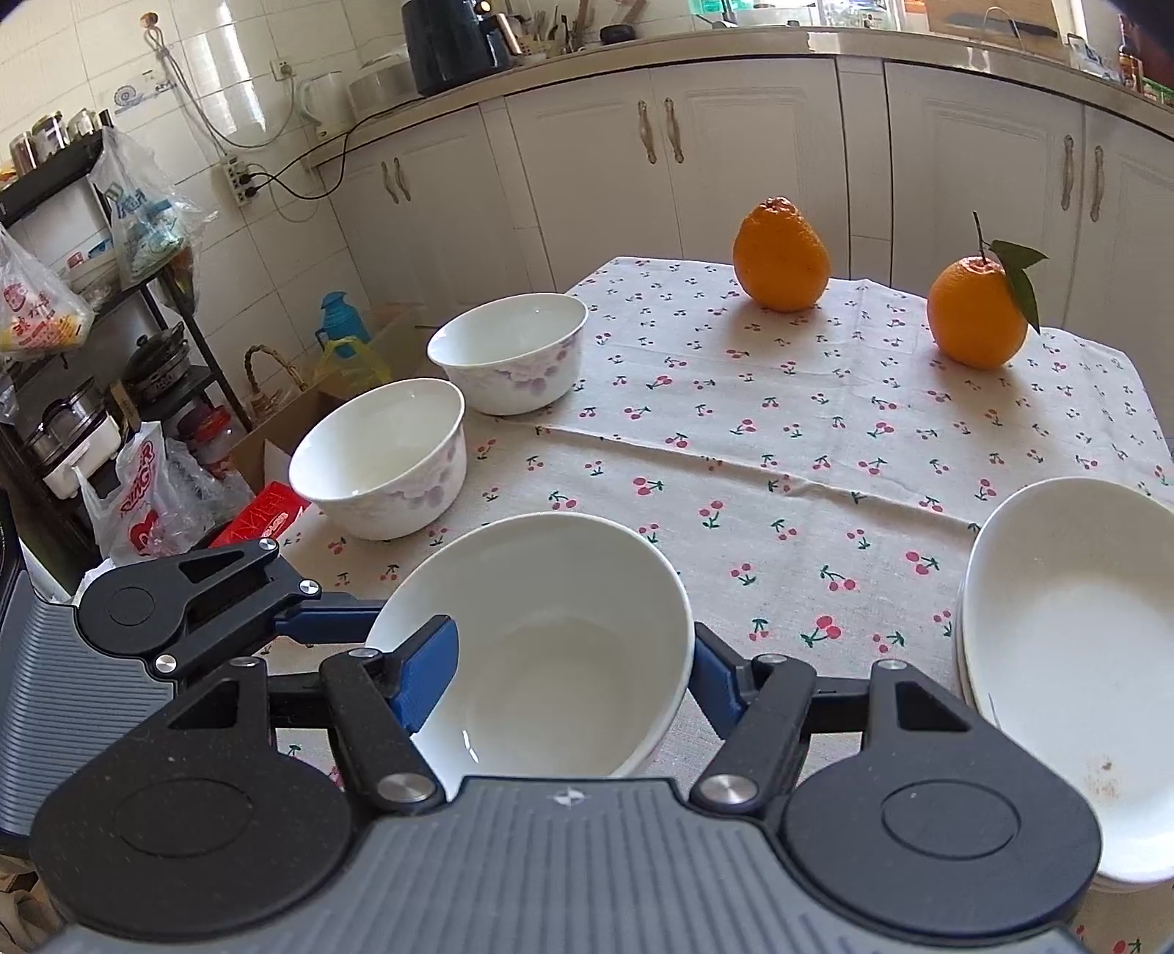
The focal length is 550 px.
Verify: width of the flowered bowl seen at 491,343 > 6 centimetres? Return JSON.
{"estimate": true}
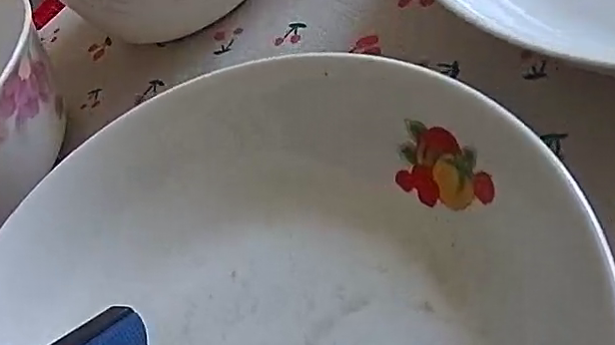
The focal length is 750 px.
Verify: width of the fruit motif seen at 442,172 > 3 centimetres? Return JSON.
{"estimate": false}
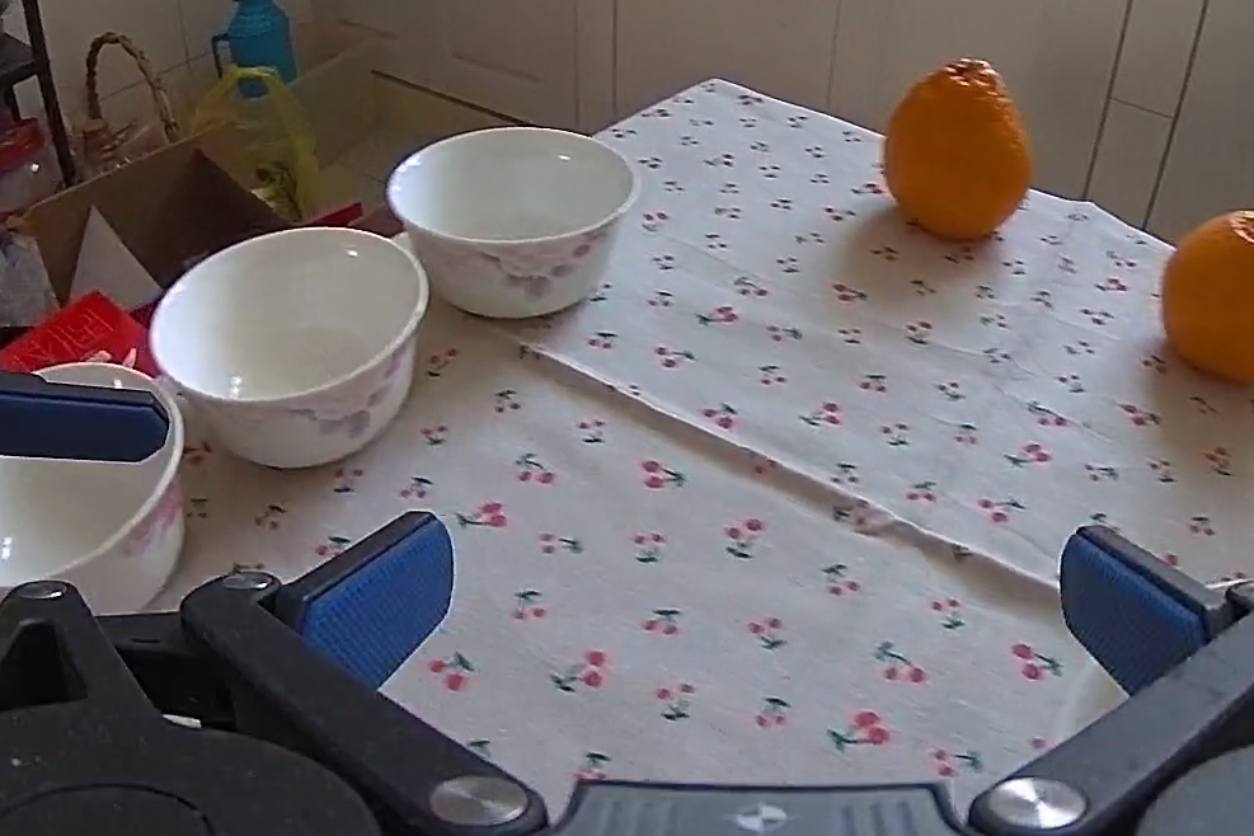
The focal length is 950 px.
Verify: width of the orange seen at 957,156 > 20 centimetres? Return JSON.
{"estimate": false}
